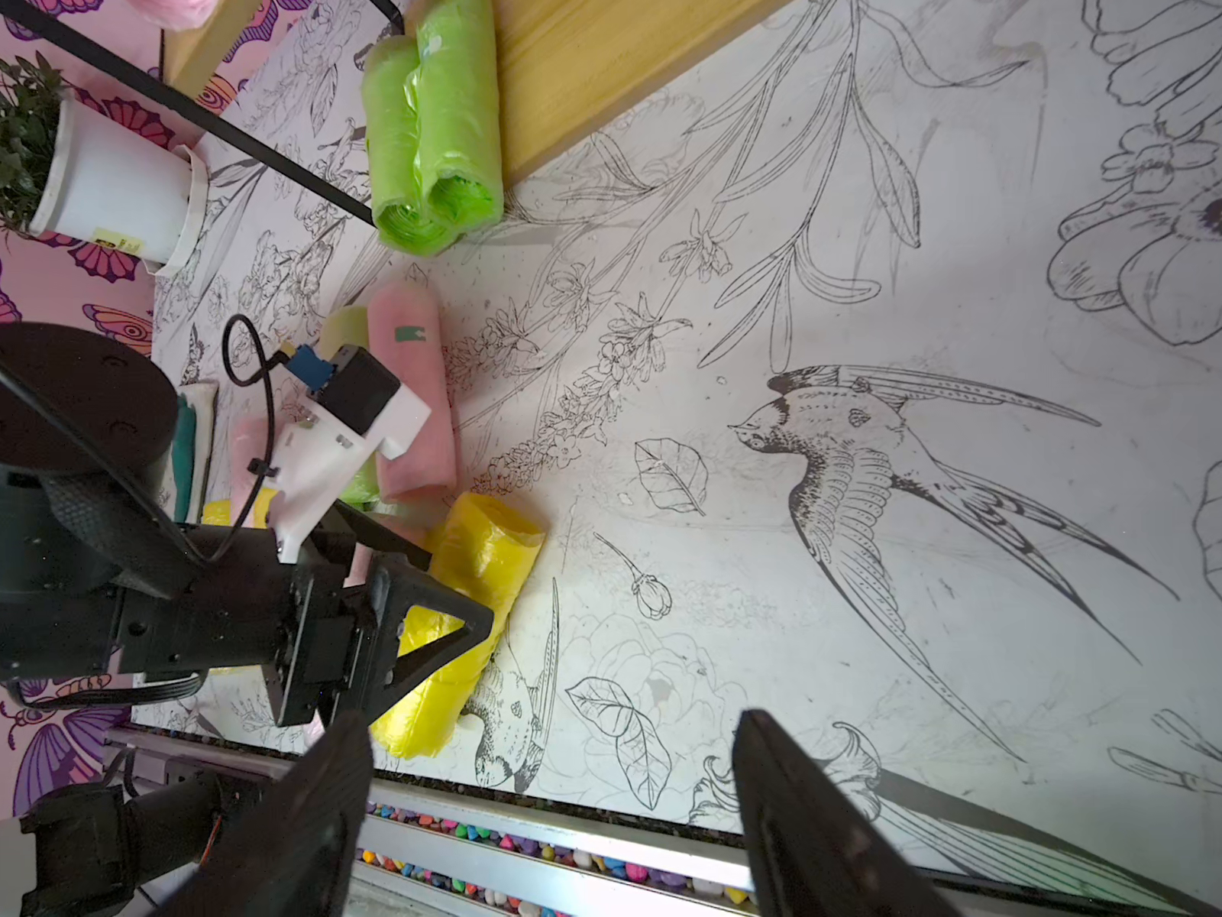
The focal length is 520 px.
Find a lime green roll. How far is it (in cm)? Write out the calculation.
Position in the image: (457, 97)
Opposite edges: (418, 117), (498, 114)
Apparent size = √((498 - 418)² + (117 - 114)²) = 80 px
Real size ≈ 4.9 cm
Distance = focal length × real size / apparent size = 520 × 4.9 / 80 = 31.9 cm
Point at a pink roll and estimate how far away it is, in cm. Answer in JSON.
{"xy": [417, 475], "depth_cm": 31.5}
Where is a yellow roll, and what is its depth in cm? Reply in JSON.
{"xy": [488, 539], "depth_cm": 28.8}
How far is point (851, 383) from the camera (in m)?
0.224
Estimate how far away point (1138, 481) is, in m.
0.172
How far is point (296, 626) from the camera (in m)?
0.215
